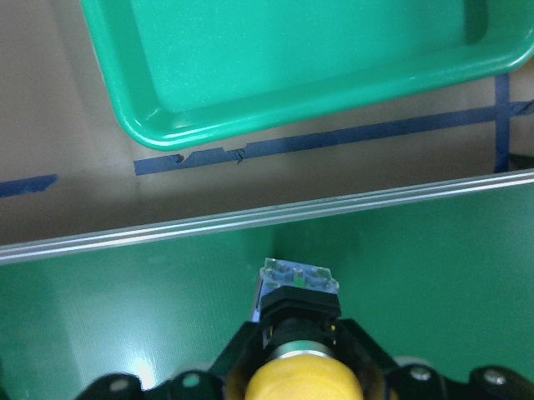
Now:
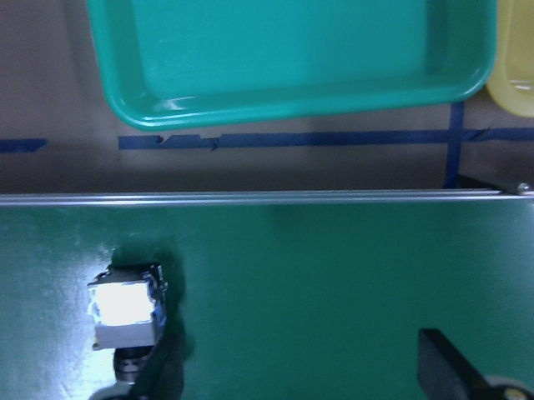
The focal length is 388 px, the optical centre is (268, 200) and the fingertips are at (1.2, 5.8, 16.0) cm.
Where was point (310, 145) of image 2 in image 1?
[345, 142]
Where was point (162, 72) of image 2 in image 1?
[175, 84]
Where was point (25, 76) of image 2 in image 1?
[25, 110]
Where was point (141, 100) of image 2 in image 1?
[156, 118]
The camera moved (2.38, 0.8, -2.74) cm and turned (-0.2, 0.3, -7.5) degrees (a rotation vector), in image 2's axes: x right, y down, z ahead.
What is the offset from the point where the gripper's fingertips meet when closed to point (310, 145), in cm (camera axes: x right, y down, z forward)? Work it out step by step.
In image 1: (345, 142)
Lens distortion: small
Corrected for the turn = (345, 142) rotated by (0.2, -0.3, 7.5) degrees = (350, 151)
Disparity in x = 350 − 310 = 40 px
Pixels from centre = 350 − 268 = 82 px
Depth = (focal length × move right − pixels from centre × move ahead) ÷ disparity = (388 × 2.38 − 82 × (-2.74)) ÷ 40 = (923.44 − (-224.68)) ÷ 40 = 1148.12 ÷ 40 = 28.7 cm
Right of the camera = (x − centre x) × depth ÷ focal length = (310 − 268) × 28.7 ÷ 388 = 3.1 cm
Down from the camera = (y − centre y) × depth ÷ focal length = (145 − 200) × 28.7 ÷ 388 = -4.1 cm
From the fingertips = (right, down, depth) − fingertips = (3.1, -4.1, 28.7) − (1.2, 5.8, 16.0) = (1.9, -9.9, 12.7) cm
Would the fingertips close on that exact spot? no
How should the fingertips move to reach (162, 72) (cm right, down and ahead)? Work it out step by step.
In image 1: (175, 84)
Lens distortion: small
Corrected for the turn = (175, 84) rotated by (0.2, -0.3, 7.5) degrees = (189, 71)
Disparity in x = 189 − 162 = 27 px
Pixels from centre = 189 − 268 = -79 px
Depth = (focal length × move right − pixels from centre × move ahead) ÷ disparity = (388 × 2.38 − (-79) × (-2.74)) ÷ 27 = (923.44 − 216.46) ÷ 27 = 706.98 ÷ 27 = 26.2 cm
Right of the camera = (x − centre x) × depth ÷ focal length = (162 − 268) × 26.2 ÷ 388 = -7.2 cm
Down from the camera = (y − centre y) × depth ÷ focal length = (72 − 200) × 26.2 ÷ 388 = -8.6 cm
From the fingertips = (right, down, depth) − fingertips = (-7.2, -8.6, 26.2) − (1.2, 5.8, 16.0) = (-8.4, -14.4, 10.2) cm
Would the fingertips close on that exact spot? no
